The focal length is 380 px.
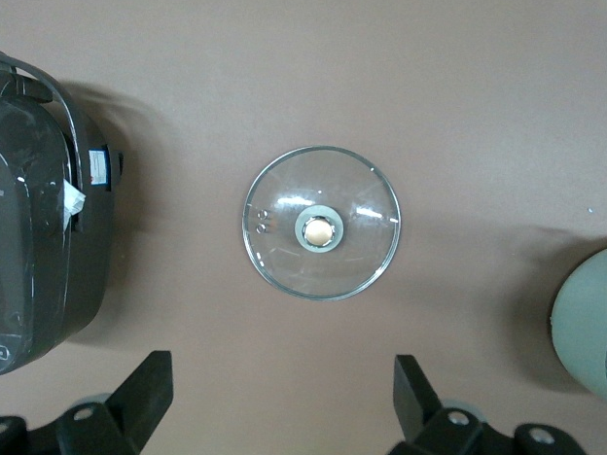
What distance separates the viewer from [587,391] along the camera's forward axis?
0.60 meters

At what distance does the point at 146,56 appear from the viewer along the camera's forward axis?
1.831ft

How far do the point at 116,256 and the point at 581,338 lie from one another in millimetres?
699

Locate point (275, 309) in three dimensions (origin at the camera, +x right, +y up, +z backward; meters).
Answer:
(-0.045, -0.133, -0.610)

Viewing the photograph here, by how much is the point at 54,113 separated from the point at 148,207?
0.18 meters

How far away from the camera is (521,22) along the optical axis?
524mm

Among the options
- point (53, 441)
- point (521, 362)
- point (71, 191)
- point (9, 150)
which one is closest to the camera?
point (53, 441)

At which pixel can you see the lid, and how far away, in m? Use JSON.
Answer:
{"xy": [323, 224], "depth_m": 0.529}

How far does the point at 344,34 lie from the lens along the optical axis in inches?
21.20

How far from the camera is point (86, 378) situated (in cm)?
64.8

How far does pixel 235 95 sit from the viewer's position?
22.05 inches

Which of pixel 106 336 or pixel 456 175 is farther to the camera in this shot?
pixel 106 336

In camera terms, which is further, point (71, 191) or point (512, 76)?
point (512, 76)

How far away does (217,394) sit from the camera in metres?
0.64

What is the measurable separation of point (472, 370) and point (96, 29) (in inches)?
30.85

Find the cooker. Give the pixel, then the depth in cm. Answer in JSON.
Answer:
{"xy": [47, 239], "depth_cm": 42.6}

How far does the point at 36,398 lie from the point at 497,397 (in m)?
0.79

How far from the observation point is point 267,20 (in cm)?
54.1

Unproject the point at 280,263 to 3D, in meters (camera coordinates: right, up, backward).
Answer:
(-0.036, -0.058, -0.595)
